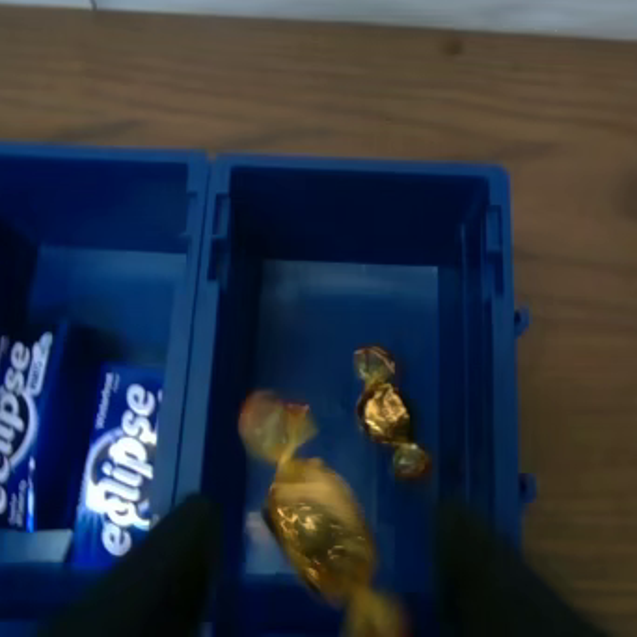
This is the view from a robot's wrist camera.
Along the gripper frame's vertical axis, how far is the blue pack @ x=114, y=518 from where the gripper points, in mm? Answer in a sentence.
The up/down offset of the blue pack @ x=114, y=518 from the tool axis, in the gripper frame, is 100 mm down.

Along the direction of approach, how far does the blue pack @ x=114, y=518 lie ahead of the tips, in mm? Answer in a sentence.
Measured along the approach axis, the fingertips are short of the blue pack @ x=114, y=518 by 85 mm.

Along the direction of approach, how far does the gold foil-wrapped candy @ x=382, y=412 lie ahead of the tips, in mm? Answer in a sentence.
Measured along the approach axis, the fingertips are short of the gold foil-wrapped candy @ x=382, y=412 by 127 mm.

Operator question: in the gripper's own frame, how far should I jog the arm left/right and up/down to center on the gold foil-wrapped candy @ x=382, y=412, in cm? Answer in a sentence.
The alignment correction needed for the gold foil-wrapped candy @ x=382, y=412 in the gripper's own frame is 1.8 cm to the right and 8.2 cm down.

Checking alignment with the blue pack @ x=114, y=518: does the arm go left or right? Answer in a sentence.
To center on the blue pack @ x=114, y=518, the arm must translate left.

